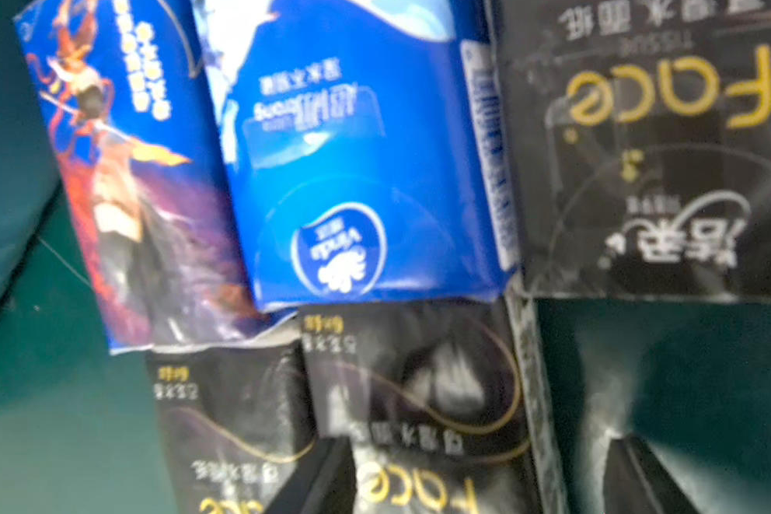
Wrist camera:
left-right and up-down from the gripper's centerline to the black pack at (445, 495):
left 2 mm, then down 2 mm
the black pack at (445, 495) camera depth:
95 mm
